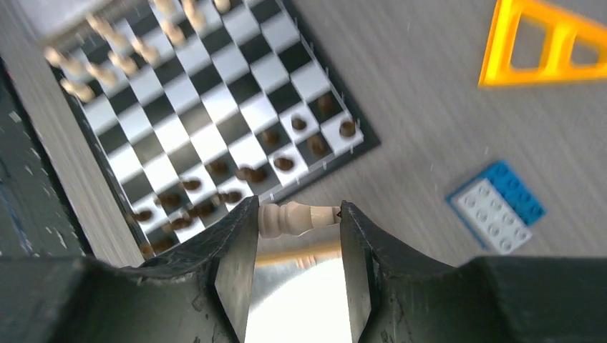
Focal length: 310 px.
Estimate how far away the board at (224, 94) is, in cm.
34.5
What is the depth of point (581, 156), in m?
0.307
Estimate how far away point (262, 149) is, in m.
0.326
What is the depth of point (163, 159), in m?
0.337
